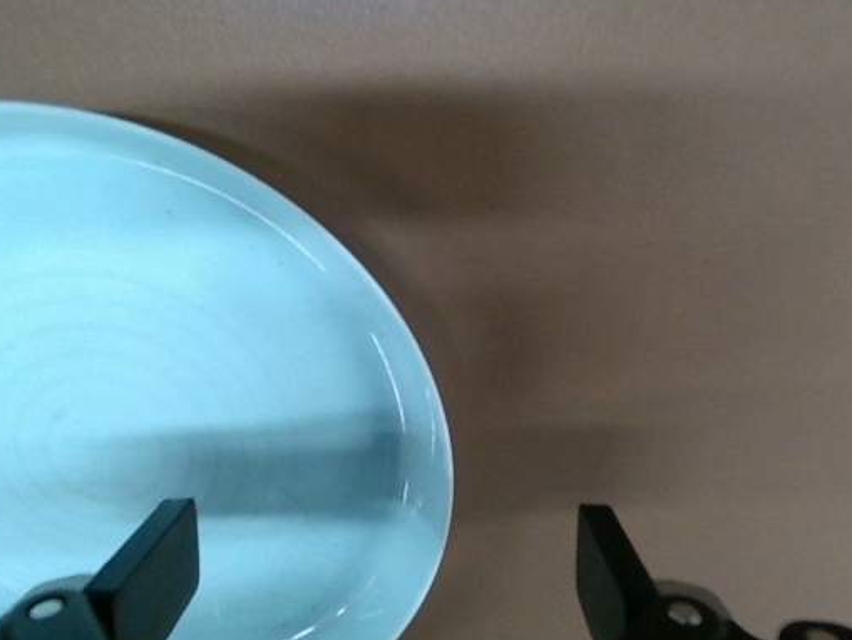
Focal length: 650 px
You point straight at the plate seen at (133, 330) after moving 7 centimetres left and 5 centimetres up.
The scene depth at the plate seen at (133, 330) is 16 centimetres.
